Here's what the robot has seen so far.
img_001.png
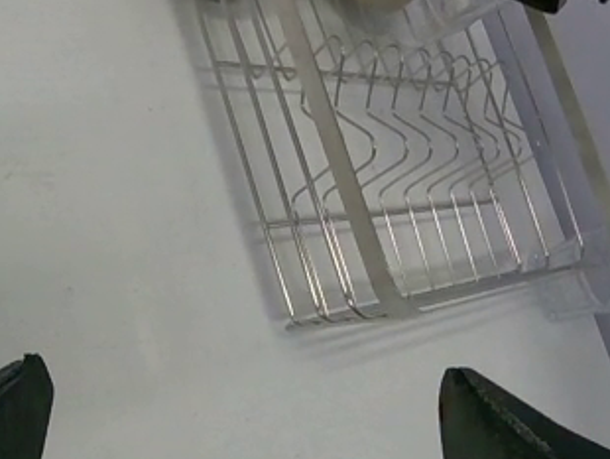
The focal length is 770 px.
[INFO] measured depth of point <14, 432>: 0.13 m
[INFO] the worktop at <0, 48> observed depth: 0.42 m
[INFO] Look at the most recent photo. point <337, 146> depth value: 0.41 m
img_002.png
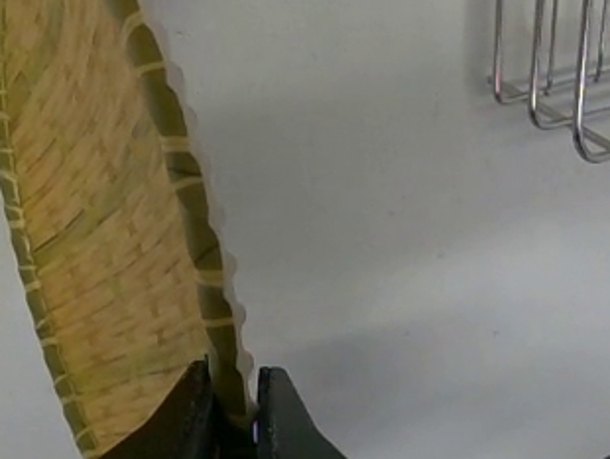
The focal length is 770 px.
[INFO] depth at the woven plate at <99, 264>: 0.20 m
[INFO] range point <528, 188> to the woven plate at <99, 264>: 0.25 m
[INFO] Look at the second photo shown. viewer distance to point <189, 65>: 0.28 m
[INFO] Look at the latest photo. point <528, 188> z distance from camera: 0.39 m
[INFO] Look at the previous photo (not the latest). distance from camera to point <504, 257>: 0.69 m
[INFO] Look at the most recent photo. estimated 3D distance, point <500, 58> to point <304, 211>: 0.11 m
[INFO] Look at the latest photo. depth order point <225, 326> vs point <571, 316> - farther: point <571, 316>
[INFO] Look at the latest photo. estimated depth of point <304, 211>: 0.33 m
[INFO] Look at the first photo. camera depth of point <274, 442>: 0.45 m
